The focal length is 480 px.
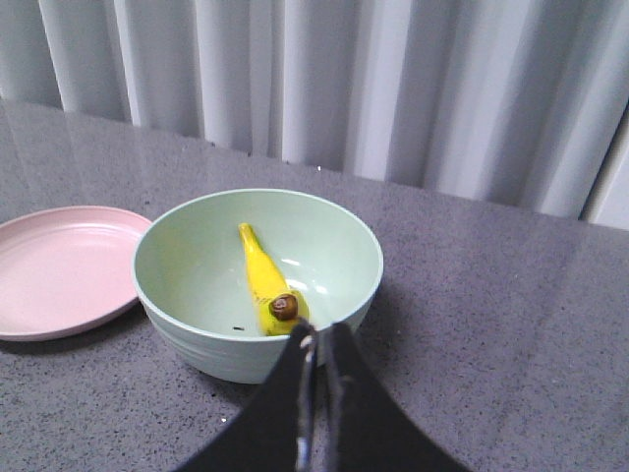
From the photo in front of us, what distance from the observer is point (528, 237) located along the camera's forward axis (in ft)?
1.987

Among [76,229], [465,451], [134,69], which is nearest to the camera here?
[465,451]

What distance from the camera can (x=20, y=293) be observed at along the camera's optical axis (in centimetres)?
45.4

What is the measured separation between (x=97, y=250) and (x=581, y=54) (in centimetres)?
58.9

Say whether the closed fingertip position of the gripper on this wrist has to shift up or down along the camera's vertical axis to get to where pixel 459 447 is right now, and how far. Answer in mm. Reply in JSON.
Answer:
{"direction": "down", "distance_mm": 132}

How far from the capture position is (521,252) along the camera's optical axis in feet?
1.894

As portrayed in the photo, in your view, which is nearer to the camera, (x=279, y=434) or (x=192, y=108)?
(x=279, y=434)

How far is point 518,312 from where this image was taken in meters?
0.487

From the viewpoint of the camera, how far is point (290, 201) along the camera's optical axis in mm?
464

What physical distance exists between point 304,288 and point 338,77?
1.116ft

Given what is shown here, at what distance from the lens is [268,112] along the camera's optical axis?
2.389ft

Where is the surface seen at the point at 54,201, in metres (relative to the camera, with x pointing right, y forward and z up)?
(-0.326, 0.600, 0.031)

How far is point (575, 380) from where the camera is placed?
419 millimetres

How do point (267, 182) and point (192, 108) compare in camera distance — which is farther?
point (192, 108)

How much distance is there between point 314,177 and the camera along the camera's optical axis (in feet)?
2.306

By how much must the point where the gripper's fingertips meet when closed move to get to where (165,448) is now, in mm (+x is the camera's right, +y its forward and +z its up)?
(-108, 223, -125)

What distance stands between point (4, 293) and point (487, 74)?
0.580 meters

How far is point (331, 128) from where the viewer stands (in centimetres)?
71.2

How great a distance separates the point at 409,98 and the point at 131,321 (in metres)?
0.435

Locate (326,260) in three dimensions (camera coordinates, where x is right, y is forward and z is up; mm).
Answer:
(8, 458, -33)

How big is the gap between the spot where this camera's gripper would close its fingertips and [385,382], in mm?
307

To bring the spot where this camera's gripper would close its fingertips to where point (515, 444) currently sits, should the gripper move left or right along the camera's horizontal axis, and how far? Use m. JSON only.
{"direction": "right", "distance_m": 0.146}

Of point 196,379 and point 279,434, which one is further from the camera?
point 196,379

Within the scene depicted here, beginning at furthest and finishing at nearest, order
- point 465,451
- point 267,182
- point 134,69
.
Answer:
point 134,69 > point 267,182 > point 465,451

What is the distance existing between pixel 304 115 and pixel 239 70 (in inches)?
4.62

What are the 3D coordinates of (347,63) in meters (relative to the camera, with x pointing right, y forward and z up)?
(0.040, 0.659, 0.221)

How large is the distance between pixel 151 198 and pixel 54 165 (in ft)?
0.557
